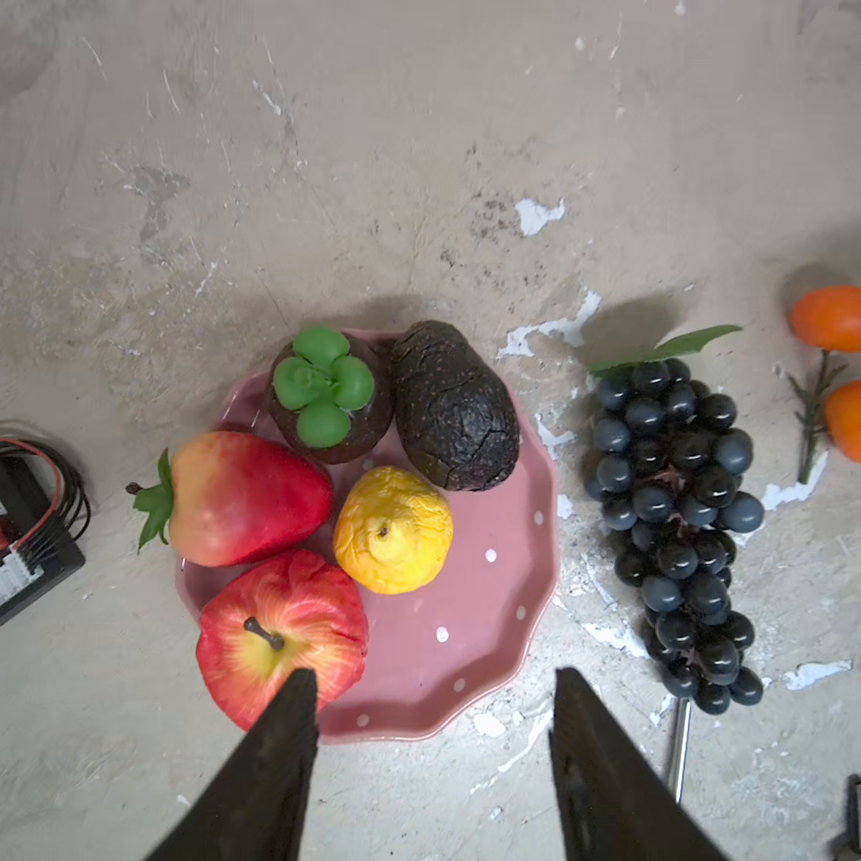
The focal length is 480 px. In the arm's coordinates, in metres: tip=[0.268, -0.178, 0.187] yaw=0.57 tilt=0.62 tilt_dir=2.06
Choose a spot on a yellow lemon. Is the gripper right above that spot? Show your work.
Yellow lemon: pixel (391, 539)
Where the gripper would land: (418, 587)
Offset right in the image ≈ -0.011 m
Offset up in the image ≈ 0.021 m
Image right, in the arm's axes = (cos(yaw), sin(yaw)) = (cos(0.57), sin(0.57)) = (0.842, 0.540)
Image up, in the arm's axes = (-sin(yaw), cos(yaw)) = (-0.540, 0.842)
Move = offset right × image right + offset up × image up = -0.011 × (0.842, 0.540) + 0.021 × (-0.540, 0.842) = (-0.021, 0.012) m
New position = tip + move = (0.268, -0.178) + (-0.021, 0.012) = (0.247, -0.166) m
Distance to move = √((-0.021)² + 0.012²) = 0.024 m
Lined up (within 0.02 m)? 0.024 ≥ 0.02, so no
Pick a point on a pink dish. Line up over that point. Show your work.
Pink dish: pixel (453, 632)
Where the gripper would land: (418, 587)
Offset right in the image ≈ 0.019 m
Offset up in the image ≈ -0.029 m
Image right, in the arm's axes = (cos(yaw), sin(yaw)) = (cos(0.57), sin(0.57)) = (0.842, 0.540)
Image up, in the arm's axes = (-sin(yaw), cos(yaw)) = (-0.540, 0.842)
Move = offset right × image right + offset up × image up = 0.019 × (0.842, 0.540) + (-0.029) × (-0.540, 0.842) = (0.032, -0.014) m
New position = tip + move = (0.268, -0.178) + (0.032, -0.014) = (0.300, -0.192) m
Distance to move = √(0.032² + (-0.014)²) = 0.035 m
Already lined up (within 0.02 m)? 0.035 ≥ 0.02, so no
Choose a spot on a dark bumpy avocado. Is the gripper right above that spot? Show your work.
Dark bumpy avocado: pixel (453, 405)
Where the gripper would land: (418, 587)
Offset right in the image ≈ 0.015 m
Offset up in the image ≈ 0.075 m
Image right, in the arm's axes = (cos(yaw), sin(yaw)) = (cos(0.57), sin(0.57)) = (0.842, 0.540)
Image up, in the arm's axes = (-sin(yaw), cos(yaw)) = (-0.540, 0.842)
Move = offset right × image right + offset up × image up = 0.015 × (0.842, 0.540) + 0.075 × (-0.540, 0.842) = (-0.028, 0.071) m
New position = tip + move = (0.268, -0.178) + (-0.028, 0.071) = (0.240, -0.107) m
Distance to move = √((-0.028)² + 0.071²) = 0.076 m
Lined up (within 0.02 m)? 0.076 ≥ 0.02, so no
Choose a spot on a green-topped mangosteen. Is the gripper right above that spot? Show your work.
Green-topped mangosteen: pixel (329, 378)
Where the gripper would land: (418, 587)
Offset right in the image ≈ -0.038 m
Offset up in the image ≈ 0.085 m
Image right, in the arm's axes = (cos(yaw), sin(yaw)) = (cos(0.57), sin(0.57)) = (0.842, 0.540)
Image up, in the arm's axes = (-sin(yaw), cos(yaw)) = (-0.540, 0.842)
Move = offset right × image right + offset up × image up = -0.038 × (0.842, 0.540) + 0.085 × (-0.540, 0.842) = (-0.078, 0.051) m
New position = tip + move = (0.268, -0.178) + (-0.078, 0.051) = (0.190, -0.127) m
Distance to move = √((-0.078)² + 0.051²) = 0.093 m
Lined up (within 0.02 m)? 0.093 ≥ 0.02, so no
